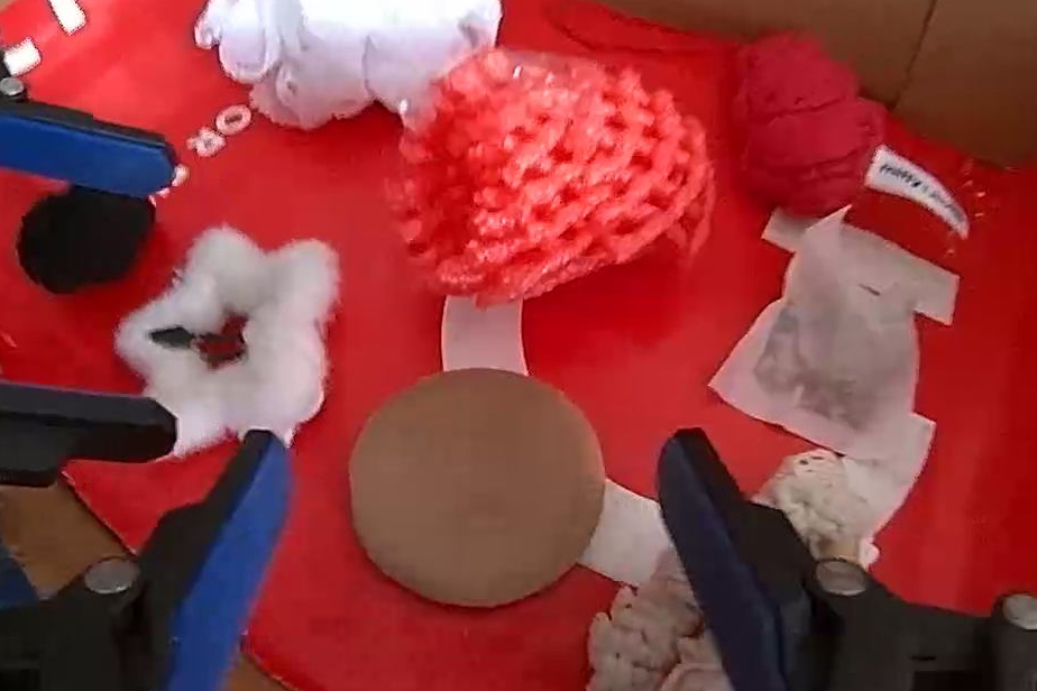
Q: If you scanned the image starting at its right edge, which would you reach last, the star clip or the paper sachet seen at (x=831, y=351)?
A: the star clip
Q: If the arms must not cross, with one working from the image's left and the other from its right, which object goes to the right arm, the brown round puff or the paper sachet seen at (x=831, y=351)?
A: the paper sachet
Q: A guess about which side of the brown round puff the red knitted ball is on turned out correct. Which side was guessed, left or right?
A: right
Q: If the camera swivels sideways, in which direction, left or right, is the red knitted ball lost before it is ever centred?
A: left
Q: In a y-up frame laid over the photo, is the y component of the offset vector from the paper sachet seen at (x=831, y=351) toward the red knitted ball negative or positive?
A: positive
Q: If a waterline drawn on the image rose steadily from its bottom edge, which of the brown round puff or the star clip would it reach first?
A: the brown round puff
